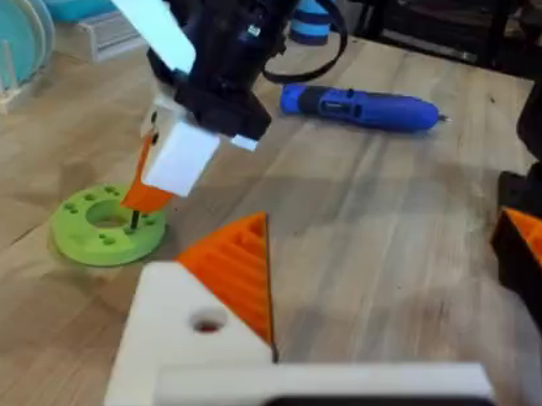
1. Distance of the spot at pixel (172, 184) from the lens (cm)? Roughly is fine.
32
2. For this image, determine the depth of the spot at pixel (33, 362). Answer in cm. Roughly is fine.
30
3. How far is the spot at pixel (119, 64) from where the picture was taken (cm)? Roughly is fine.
69
